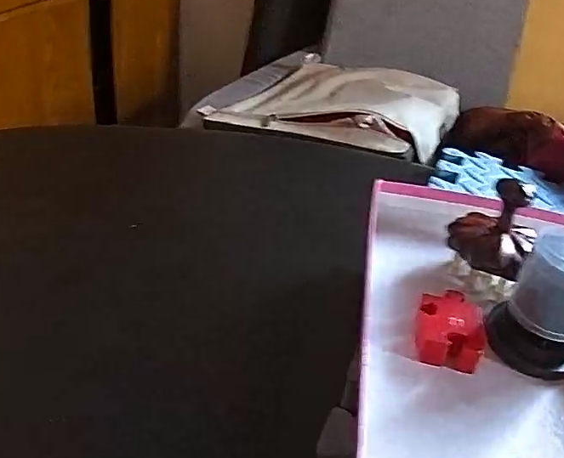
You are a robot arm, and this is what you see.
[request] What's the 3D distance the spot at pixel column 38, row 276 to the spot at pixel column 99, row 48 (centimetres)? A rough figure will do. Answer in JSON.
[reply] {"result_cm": 94}
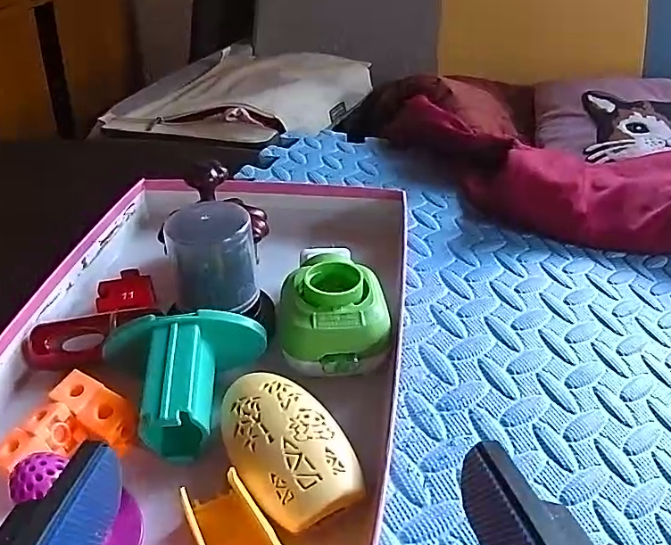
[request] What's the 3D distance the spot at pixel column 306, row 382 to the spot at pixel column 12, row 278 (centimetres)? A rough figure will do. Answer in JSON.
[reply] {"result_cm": 25}
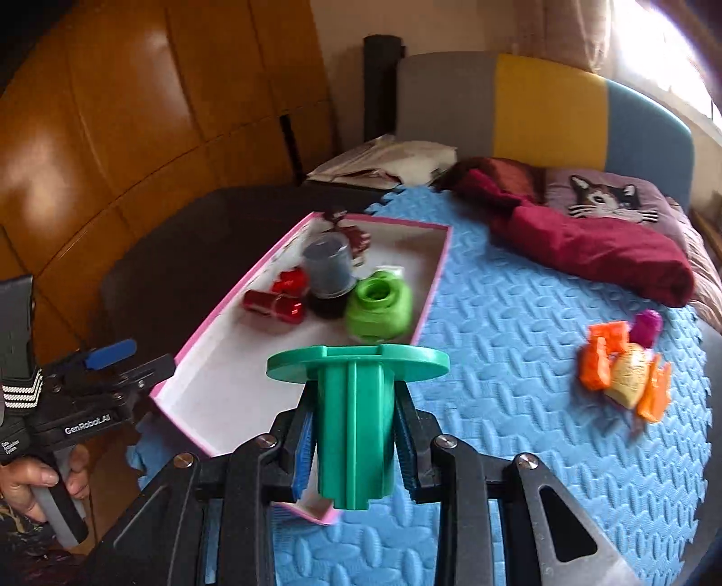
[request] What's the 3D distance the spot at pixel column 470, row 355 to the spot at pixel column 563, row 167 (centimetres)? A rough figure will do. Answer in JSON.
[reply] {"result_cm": 77}
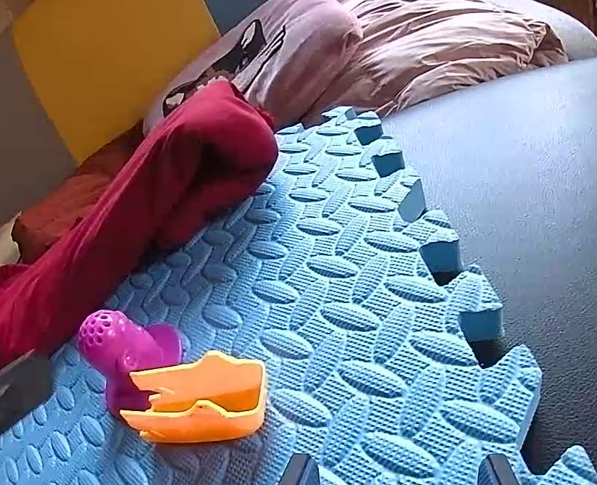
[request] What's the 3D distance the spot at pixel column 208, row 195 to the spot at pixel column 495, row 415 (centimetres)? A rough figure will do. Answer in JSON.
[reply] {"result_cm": 21}
